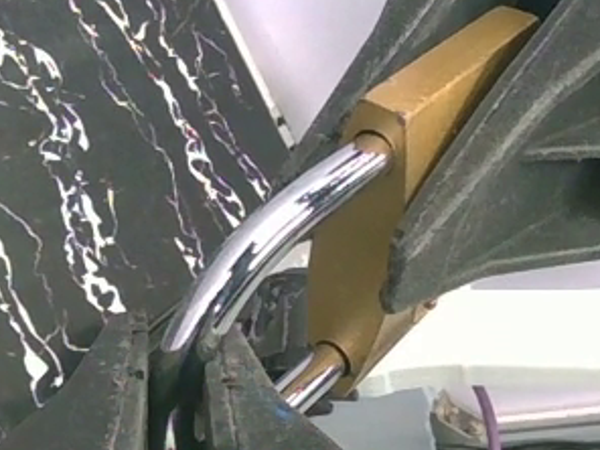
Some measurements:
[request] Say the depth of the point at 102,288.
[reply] about 23.2 in
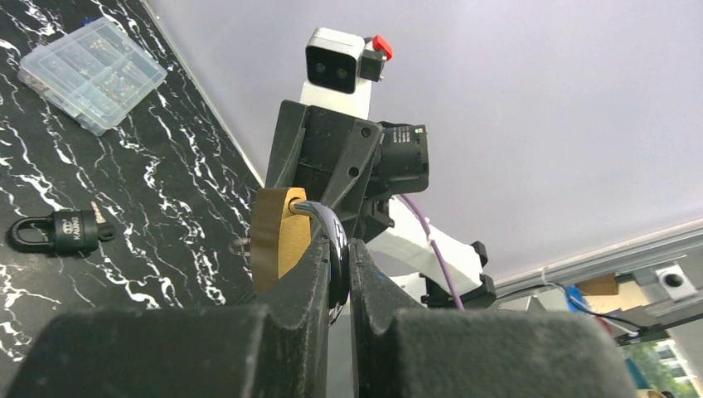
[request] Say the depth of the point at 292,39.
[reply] about 29.2 in
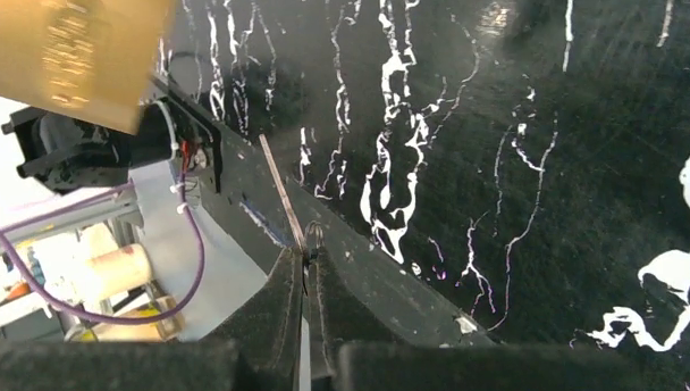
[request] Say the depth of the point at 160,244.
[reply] about 30.3 in
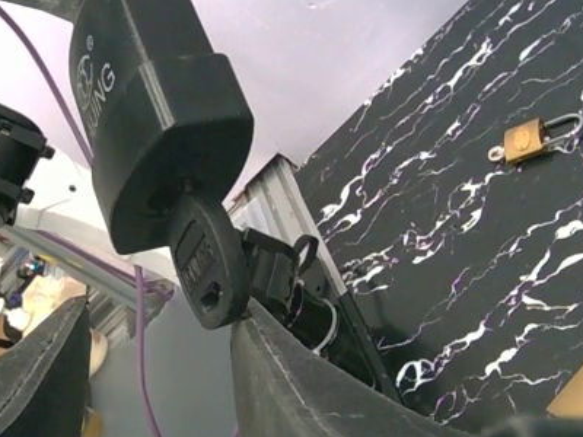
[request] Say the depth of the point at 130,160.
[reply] about 5.1 in
